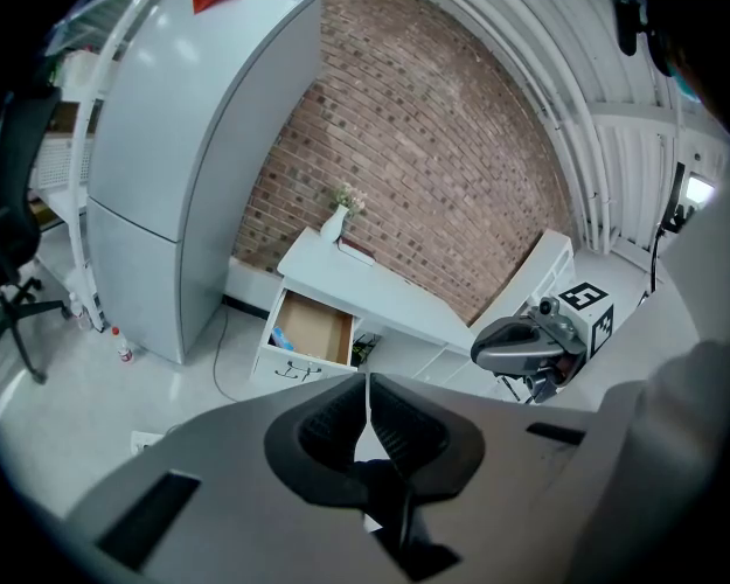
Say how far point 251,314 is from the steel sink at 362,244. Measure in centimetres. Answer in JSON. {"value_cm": null}
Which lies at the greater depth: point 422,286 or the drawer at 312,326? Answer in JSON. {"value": "point 422,286"}
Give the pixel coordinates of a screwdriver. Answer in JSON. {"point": null}
